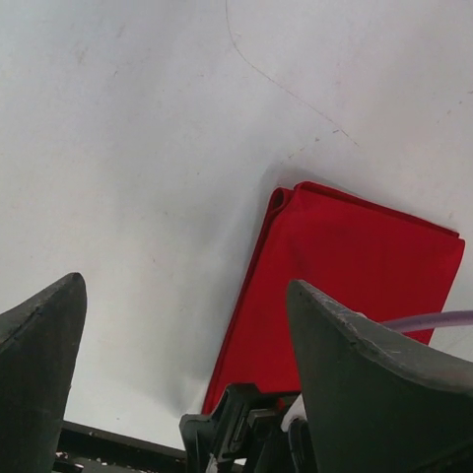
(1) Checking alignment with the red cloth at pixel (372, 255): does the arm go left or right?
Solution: right
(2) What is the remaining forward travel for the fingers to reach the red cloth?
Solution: 6.0in
